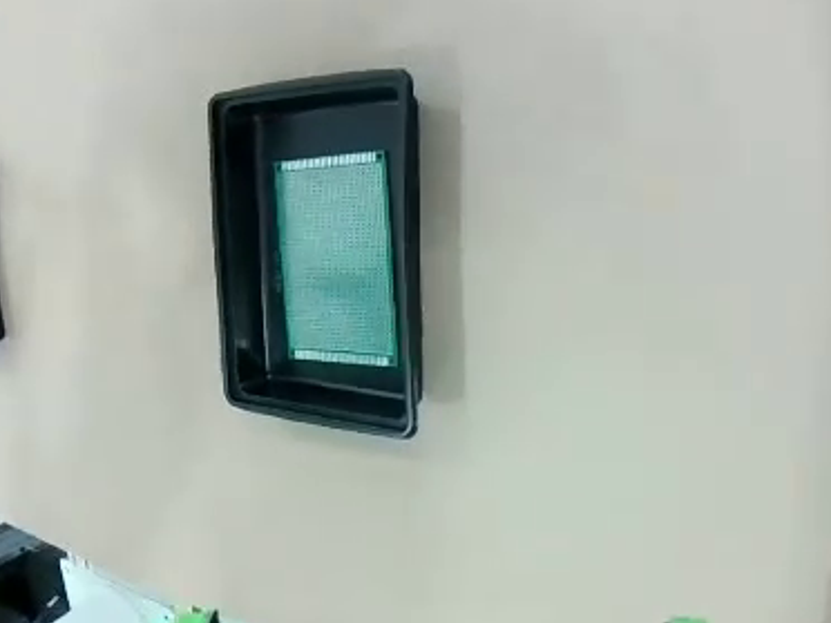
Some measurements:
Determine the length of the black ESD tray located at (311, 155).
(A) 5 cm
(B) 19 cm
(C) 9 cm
B
